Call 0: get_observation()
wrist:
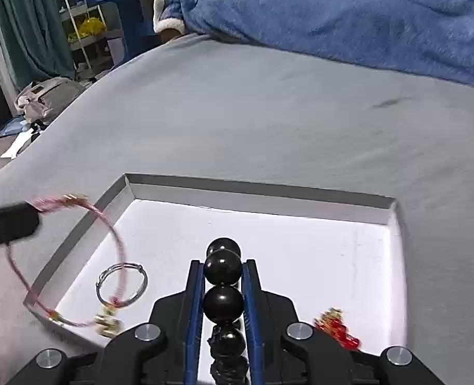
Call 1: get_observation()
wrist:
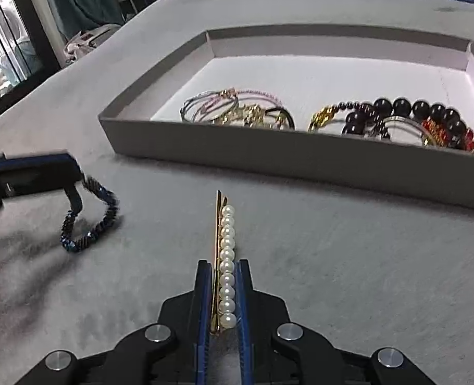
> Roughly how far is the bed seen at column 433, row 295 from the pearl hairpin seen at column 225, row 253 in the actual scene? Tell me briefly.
That's roughly 96mm.
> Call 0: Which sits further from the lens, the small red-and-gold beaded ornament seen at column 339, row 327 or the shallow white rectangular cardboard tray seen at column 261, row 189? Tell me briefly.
The shallow white rectangular cardboard tray, it's more distant.
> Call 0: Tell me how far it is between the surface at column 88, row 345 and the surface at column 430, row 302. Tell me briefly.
The distance is about 275mm.
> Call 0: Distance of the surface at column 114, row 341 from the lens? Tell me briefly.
The surface at column 114, row 341 sits about 71mm away.
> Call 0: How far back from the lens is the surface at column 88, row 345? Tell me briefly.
The depth is 200mm.
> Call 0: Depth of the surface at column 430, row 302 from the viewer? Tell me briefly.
224mm.
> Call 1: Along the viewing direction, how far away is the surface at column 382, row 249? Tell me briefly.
I'd estimate 143mm.
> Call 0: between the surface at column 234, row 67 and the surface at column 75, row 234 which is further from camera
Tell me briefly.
The surface at column 234, row 67 is the more distant one.
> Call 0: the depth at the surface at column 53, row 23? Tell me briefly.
I'd estimate 1632mm.
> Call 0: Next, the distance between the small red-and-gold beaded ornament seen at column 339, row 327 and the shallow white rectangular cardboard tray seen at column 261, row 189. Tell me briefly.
Roughly 152mm.
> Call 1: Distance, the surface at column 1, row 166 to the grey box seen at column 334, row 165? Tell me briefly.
Close to 175mm.
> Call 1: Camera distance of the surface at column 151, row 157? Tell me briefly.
It's 231mm away.
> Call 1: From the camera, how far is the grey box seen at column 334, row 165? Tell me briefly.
Its depth is about 167mm.
